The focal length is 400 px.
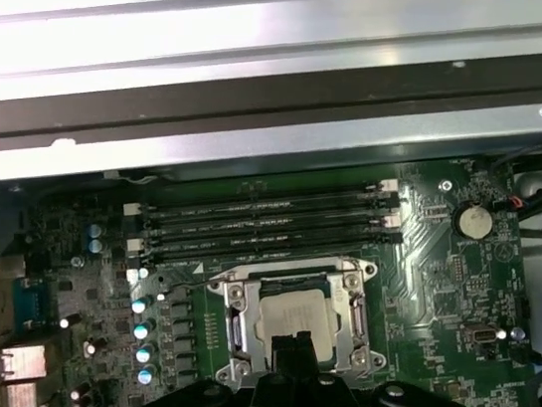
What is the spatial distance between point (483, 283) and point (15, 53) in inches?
13.32

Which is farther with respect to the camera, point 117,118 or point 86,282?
point 86,282

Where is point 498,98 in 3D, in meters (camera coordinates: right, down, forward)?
(0.053, -0.025, 0.092)

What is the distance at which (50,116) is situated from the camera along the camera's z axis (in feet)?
0.294

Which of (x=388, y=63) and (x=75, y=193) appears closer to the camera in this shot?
(x=75, y=193)

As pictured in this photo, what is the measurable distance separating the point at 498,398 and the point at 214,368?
175mm

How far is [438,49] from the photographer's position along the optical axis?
10.63 inches

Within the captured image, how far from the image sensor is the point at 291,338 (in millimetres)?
152

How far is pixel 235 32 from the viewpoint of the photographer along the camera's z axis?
26.4 cm

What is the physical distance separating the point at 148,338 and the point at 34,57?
0.659ft

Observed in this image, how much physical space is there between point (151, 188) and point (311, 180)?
0.318 ft

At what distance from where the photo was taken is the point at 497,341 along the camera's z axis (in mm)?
242

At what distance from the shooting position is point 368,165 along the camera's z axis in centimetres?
24.1

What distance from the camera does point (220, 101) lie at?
0.090m

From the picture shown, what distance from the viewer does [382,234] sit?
23.0 centimetres

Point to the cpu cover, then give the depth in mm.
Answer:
[295, 321], 230 mm

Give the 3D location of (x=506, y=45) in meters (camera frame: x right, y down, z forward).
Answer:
(0.164, -0.110, 0.271)

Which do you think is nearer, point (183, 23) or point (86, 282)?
point (86, 282)
